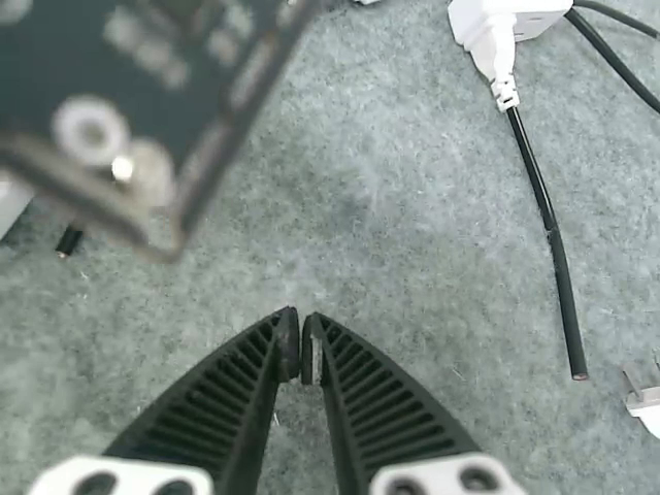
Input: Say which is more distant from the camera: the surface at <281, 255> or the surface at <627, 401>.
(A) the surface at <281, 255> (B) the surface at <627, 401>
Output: B
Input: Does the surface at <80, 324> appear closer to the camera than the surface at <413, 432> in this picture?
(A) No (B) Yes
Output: A
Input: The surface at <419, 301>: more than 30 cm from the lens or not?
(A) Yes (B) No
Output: B
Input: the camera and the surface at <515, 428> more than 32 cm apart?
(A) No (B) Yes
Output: A
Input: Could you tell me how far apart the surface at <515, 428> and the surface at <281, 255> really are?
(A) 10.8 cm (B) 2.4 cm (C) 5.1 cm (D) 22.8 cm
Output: A
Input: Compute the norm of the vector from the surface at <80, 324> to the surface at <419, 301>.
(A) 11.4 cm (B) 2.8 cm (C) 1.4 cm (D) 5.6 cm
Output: A
